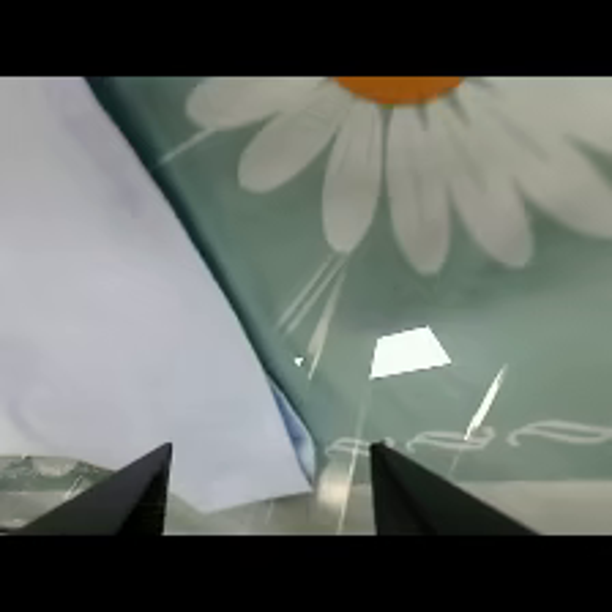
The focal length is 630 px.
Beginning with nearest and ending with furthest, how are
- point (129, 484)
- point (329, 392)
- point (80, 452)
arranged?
point (129, 484), point (329, 392), point (80, 452)

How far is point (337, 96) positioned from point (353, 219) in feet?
0.11

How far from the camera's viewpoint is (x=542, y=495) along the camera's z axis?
203 millimetres

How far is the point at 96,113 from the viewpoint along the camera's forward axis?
0.588ft

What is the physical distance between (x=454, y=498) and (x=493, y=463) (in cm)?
6.1

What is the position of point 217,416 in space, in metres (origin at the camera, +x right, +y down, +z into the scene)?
(-0.020, 0.031, 0.257)

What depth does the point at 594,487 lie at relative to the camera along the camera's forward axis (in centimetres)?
19.0

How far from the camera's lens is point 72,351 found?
0.27 m

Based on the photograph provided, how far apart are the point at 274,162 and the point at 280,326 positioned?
59 millimetres

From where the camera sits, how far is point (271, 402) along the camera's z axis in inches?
9.20

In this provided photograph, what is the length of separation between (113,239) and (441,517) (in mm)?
137

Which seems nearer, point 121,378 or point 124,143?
point 124,143

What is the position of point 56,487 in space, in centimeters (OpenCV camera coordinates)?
(-13.9, 9.8, 41.7)

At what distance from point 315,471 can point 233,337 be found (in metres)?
0.07

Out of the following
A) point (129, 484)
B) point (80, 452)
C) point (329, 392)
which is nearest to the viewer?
point (129, 484)

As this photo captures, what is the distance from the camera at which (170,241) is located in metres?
0.20

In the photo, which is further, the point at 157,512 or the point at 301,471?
the point at 301,471

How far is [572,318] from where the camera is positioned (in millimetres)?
154

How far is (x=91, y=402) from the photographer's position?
0.30m

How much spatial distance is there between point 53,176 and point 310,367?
0.10m

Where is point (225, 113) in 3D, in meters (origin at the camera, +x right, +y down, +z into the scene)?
(-0.010, -0.059, 0.161)

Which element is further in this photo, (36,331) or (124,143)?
(36,331)

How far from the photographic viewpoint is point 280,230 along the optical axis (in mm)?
179
